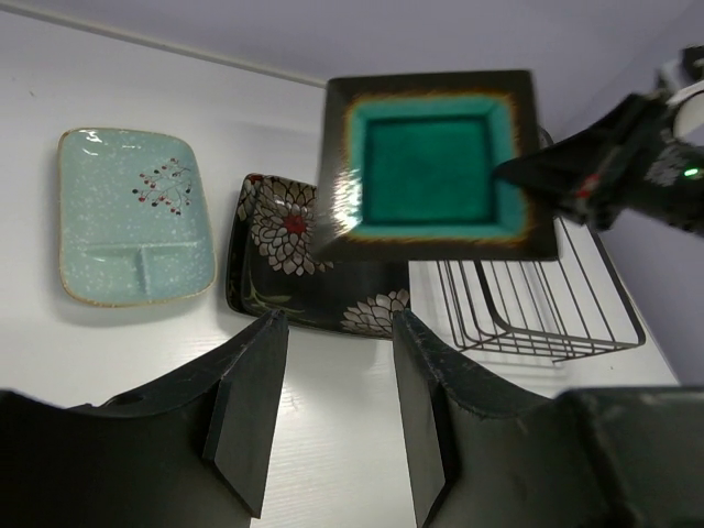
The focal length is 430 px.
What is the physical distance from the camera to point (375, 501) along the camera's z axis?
0.396 meters

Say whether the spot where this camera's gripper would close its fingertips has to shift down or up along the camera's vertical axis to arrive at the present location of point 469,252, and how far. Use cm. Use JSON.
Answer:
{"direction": "up", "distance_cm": 3.1}

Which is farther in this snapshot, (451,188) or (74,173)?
(74,173)

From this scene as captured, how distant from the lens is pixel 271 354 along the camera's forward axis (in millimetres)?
121

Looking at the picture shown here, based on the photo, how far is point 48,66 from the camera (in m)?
0.499

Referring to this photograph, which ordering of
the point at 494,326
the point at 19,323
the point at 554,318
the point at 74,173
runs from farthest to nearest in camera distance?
the point at 554,318, the point at 494,326, the point at 74,173, the point at 19,323

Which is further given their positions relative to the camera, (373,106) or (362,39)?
(362,39)

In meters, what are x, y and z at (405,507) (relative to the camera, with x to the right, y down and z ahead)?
(0.047, 0.225, 0.405)

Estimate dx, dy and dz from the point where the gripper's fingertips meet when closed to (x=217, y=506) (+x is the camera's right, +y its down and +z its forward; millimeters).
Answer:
(-19, 27, -72)

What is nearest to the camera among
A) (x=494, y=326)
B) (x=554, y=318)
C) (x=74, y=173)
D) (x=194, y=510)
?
(x=194, y=510)

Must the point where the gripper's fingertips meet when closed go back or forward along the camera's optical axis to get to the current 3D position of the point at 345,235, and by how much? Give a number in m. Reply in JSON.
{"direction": "forward", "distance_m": 0.228}

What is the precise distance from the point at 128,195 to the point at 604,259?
2.609 ft

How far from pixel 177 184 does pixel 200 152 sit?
7.6 centimetres

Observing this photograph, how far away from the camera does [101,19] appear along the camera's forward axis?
1.900ft

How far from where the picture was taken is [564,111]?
0.943 metres

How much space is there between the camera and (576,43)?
0.787 meters

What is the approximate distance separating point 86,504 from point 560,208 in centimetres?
37.2

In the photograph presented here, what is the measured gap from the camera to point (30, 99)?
1.524ft

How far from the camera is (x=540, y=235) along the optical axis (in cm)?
35.5

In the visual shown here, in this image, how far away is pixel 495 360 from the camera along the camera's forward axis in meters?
0.553

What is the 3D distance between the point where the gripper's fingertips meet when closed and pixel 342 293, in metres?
0.333

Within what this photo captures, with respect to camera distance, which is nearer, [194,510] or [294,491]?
[194,510]

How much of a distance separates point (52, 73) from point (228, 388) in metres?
0.585

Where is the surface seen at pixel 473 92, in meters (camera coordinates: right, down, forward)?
(0.116, -0.173, 0.419)

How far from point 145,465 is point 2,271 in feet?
1.365

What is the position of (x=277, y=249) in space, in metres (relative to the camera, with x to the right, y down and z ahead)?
(-0.086, -0.023, 0.479)

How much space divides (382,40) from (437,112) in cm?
36.6
